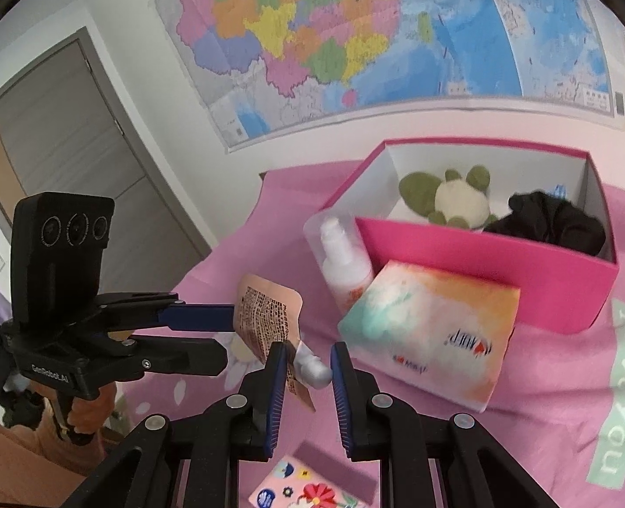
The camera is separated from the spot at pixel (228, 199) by 101 centimetres.
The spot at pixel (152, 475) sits 4 centimetres from the camera.
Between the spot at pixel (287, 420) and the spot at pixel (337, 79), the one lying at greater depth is the spot at pixel (337, 79).
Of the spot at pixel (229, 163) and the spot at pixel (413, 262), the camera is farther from the spot at pixel (229, 163).
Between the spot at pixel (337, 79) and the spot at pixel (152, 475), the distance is 49 centimetres.
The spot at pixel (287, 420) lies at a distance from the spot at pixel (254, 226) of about 41 centimetres.
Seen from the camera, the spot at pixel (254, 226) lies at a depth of 56 centimetres.
